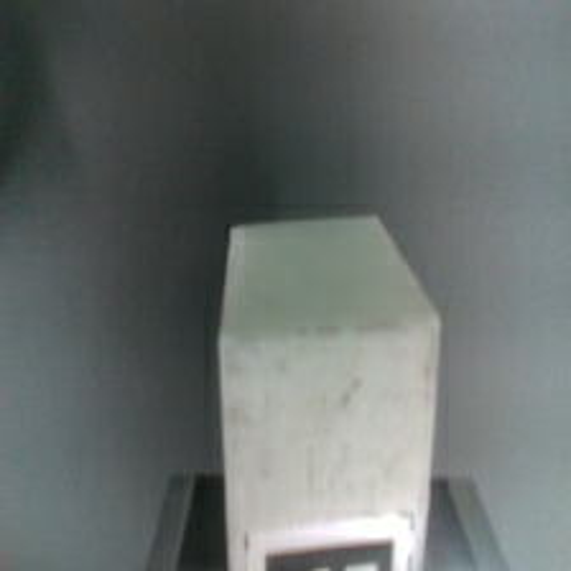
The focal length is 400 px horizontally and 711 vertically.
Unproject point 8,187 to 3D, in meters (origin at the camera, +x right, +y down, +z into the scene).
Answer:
(-0.076, -0.014, 0.109)

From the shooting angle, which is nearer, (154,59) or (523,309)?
(154,59)

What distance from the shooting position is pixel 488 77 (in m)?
0.115

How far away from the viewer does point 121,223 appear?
0.373 feet

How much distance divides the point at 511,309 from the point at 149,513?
12.1 cm

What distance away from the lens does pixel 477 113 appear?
0.383 ft

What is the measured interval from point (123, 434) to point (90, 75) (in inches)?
2.36

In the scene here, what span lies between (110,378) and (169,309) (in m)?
0.022

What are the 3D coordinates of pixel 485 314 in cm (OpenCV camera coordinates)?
(6.2, 0.6, 12.8)

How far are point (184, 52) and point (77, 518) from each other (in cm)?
8.9

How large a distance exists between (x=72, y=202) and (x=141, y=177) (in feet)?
0.063

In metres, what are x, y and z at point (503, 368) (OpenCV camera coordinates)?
(0.070, 0.016, 0.132)

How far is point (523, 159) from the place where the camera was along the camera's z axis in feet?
0.395

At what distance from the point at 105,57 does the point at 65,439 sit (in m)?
0.066

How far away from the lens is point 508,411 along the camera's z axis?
0.445 ft

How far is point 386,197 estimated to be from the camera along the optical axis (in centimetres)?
11.9

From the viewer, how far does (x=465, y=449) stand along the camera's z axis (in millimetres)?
137

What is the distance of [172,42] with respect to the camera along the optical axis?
0.349 ft

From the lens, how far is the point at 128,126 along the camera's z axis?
10.9 cm

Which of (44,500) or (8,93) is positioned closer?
(8,93)
